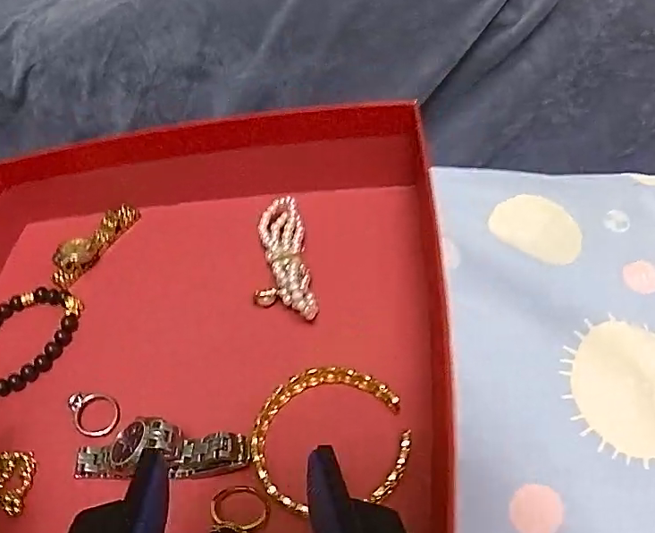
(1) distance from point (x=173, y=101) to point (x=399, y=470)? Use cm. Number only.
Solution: 62
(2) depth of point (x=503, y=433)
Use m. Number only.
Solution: 0.19
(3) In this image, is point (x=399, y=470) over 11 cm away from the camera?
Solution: Yes
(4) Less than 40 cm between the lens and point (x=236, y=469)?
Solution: Yes
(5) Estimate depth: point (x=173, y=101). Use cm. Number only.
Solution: 68
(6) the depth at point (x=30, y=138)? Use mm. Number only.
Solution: 713
